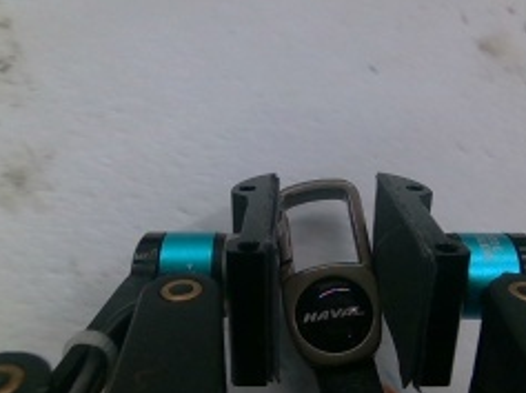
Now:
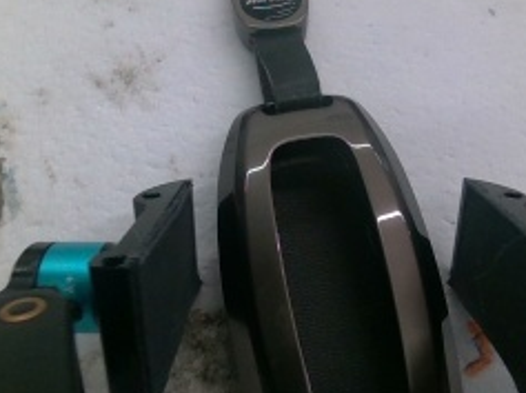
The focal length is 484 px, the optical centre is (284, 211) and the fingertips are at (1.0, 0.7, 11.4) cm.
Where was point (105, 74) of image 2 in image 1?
out of view
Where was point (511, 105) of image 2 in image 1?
[400, 160]
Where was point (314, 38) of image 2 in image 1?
[205, 115]
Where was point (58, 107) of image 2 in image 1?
out of view
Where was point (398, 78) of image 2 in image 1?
[292, 147]
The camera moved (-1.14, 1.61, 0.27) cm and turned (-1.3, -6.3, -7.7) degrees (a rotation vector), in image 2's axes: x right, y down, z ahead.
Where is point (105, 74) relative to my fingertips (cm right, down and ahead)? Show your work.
Same point in image 1: out of view, so can't triangulate
Depth ≈ 12.7 cm
Right of the camera = (x − centre x) × depth / focal length = (105 − 284) × 12.7 / 484 = -4.7 cm
Down from the camera = (y − centre y) × depth / focal length = (74 − 211) × 12.7 / 484 = -3.6 cm
Offset = (right, down, depth) − fingertips = (-4.7, -3.6, 12.7) − (1.0, 0.7, 11.4) = (-5.7, -4.3, 1.3) cm
Between the fingers? no
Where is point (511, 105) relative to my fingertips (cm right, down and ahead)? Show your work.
Same point in image 1: (400, 160)
Lens distortion: small
With the camera's turn undone = (400, 160) rotated by (1.3, 6.3, 7.7) degrees = (465, 167)
Shift in y = 167 − 105 = 62 px
Pixels from centre = 167 − 211 = -44 px
Depth = (focal length × move down − pixels from centre × move ahead) / shift = (484 × 1.61 − (-44) × 0.27) / 62 = (779.24 − (-11.88)) / 62 = 791.12 / 62 = 12.8 cm
Right of the camera = (x − centre x) × depth / focal length = (511 − 284) × 12.8 / 484 = 6.0 cm
Down from the camera = (y − centre y) × depth / focal length = (105 − 211) × 12.8 / 484 = -2.8 cm
Offset = (right, down, depth) − fingertips = (6.0, -2.8, 12.8) − (1.0, 0.7, 11.4) = (5.0, -3.5, 1.4) cm
Between the fingers? no
